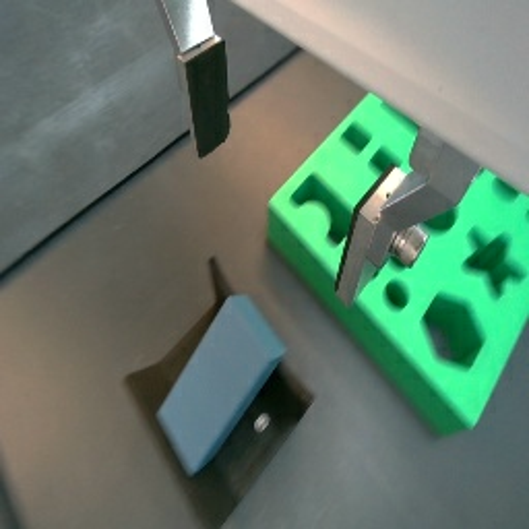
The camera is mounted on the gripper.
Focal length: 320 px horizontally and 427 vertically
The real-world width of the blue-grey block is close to 6 cm.
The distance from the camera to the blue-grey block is 24 cm.
